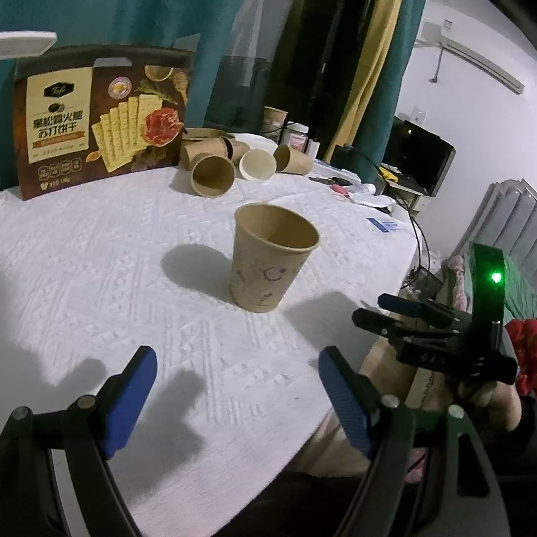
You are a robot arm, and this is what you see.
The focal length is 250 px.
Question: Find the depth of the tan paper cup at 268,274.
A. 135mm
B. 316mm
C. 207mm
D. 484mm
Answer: C

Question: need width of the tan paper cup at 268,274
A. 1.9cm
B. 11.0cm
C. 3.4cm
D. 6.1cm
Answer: D

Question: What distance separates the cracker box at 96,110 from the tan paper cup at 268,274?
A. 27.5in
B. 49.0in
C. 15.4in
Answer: C

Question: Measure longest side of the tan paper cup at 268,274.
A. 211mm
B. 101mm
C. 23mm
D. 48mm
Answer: B

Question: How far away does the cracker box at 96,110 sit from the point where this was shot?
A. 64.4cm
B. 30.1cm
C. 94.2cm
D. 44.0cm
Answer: B

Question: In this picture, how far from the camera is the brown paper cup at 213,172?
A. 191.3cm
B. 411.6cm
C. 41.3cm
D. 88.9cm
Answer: C

